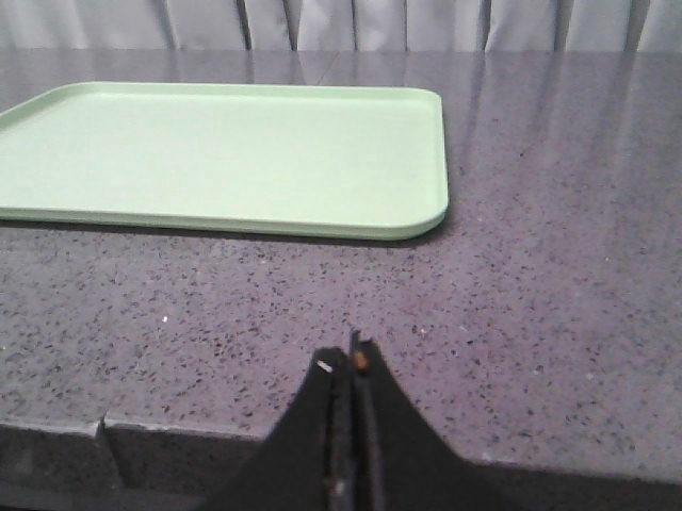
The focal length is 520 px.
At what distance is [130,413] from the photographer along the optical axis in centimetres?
19.2

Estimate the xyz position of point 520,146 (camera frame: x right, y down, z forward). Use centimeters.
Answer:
(14.1, -7.5, 40.6)

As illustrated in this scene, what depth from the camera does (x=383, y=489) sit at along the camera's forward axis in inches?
2.54

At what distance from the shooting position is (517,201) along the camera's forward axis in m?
0.326

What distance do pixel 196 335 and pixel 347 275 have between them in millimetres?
79

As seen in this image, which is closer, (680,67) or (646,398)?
(646,398)

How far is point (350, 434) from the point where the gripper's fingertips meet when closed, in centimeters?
2.0

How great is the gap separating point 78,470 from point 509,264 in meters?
0.210

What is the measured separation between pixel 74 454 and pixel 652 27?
29.70 inches

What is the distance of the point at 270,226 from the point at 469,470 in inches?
8.97

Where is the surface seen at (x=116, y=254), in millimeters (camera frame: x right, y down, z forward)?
(-119, 6, 285)

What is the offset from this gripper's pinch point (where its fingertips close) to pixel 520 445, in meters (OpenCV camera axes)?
(0.058, 0.036, 0.060)

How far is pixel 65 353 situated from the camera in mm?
220

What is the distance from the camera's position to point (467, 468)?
0.069 m

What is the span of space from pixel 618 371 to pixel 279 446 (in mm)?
174

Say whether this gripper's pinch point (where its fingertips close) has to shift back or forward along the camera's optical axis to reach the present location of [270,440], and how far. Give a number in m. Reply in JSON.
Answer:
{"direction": "back", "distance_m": 0.039}

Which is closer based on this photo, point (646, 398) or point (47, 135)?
point (646, 398)

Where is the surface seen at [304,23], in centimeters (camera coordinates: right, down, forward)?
(-4.6, -30.1, 72.5)

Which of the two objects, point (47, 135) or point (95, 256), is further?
point (47, 135)

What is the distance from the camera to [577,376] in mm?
202

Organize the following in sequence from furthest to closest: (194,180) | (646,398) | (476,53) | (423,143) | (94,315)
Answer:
(476,53) → (423,143) → (194,180) → (94,315) → (646,398)

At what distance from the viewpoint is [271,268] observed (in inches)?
10.59

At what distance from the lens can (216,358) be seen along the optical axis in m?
0.215

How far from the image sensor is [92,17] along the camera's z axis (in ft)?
2.495

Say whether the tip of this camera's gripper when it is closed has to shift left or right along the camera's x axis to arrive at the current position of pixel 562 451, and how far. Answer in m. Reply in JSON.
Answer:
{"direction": "right", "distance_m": 0.071}

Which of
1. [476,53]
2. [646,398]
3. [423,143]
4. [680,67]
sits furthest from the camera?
[476,53]

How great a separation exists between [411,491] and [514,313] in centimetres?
18.4
